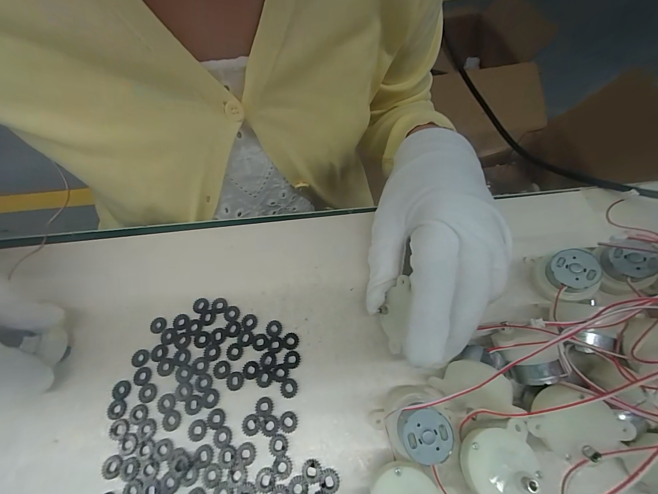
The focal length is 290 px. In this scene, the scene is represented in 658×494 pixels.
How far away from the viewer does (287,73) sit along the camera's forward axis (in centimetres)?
19.2

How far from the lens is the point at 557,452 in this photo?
0.441ft

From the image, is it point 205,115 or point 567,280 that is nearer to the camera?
point 567,280

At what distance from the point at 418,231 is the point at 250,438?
150 millimetres

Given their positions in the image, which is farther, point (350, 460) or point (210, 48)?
point (210, 48)

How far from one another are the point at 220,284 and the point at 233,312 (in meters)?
0.023

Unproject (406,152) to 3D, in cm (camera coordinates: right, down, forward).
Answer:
(5.8, -7.1, 21.8)

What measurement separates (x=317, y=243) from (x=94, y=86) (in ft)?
0.546

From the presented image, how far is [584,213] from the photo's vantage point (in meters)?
0.212

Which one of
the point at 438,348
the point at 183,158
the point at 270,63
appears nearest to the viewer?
the point at 438,348

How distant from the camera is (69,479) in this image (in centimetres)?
16.1

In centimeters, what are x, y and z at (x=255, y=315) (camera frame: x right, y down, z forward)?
(-5.0, 4.6, 19.8)

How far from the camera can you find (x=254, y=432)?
0.545ft

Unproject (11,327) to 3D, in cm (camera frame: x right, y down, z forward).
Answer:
(-17.9, 4.5, 16.4)

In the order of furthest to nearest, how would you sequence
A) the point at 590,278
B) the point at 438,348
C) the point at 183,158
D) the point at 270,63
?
1. the point at 183,158
2. the point at 270,63
3. the point at 590,278
4. the point at 438,348

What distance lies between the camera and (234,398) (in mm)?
175

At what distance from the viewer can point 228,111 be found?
0.645 feet

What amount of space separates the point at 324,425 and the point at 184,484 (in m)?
0.081

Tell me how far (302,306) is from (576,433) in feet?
0.508

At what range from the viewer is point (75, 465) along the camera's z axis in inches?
6.45

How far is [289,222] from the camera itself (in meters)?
0.234

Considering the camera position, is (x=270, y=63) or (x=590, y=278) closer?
(x=590, y=278)

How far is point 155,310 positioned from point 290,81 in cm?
18.2
